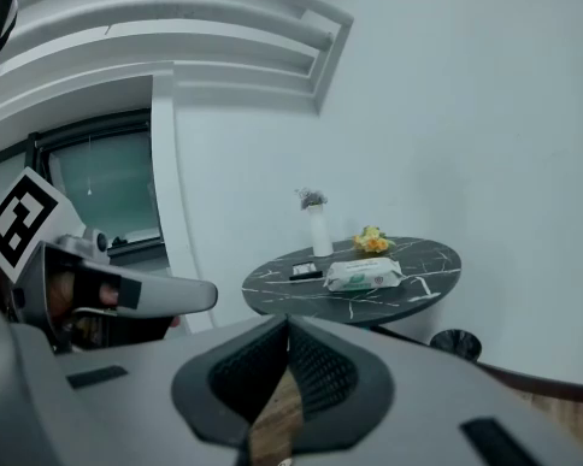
> The spot at (442,153) or the spot at (405,269): which one is farther away from the camera?
Out of the spot at (442,153) and the spot at (405,269), the one further from the camera is the spot at (442,153).
> does the spot at (155,246) exceed 40 centimetres in distance from the camera
Return a boolean.
true
> How far away from the viewer does the spot at (271,292) sit?
The z-distance from the camera to the spot at (271,292) is 54.0 centimetres.
